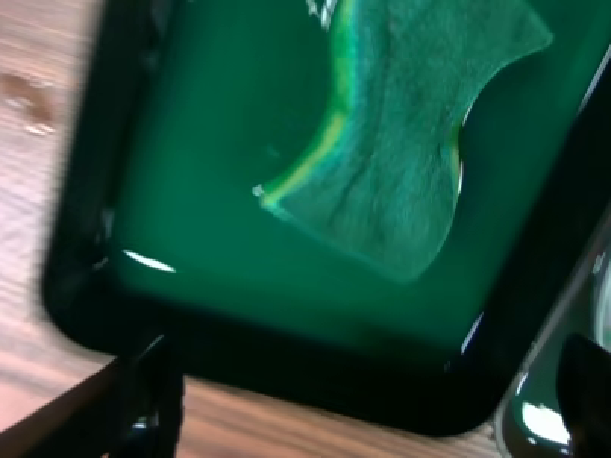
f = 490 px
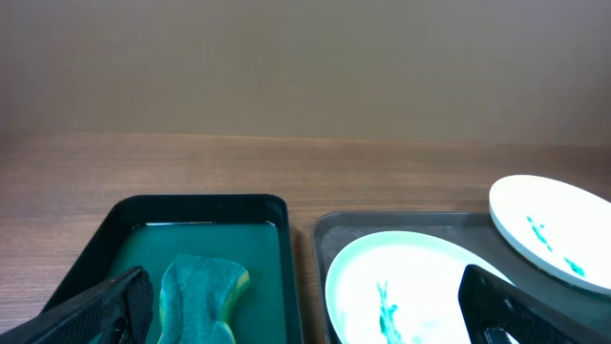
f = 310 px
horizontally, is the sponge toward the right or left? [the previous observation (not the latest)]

right

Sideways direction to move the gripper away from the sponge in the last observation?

right

